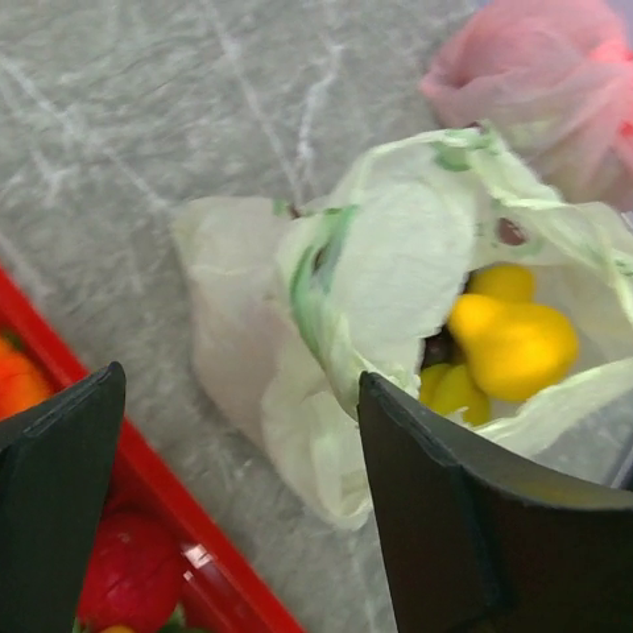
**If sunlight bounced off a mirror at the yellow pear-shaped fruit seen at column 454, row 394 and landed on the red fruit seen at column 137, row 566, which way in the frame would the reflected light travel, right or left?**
left

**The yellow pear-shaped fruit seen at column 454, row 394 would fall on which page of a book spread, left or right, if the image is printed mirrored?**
left

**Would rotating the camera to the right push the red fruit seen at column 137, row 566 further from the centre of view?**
yes

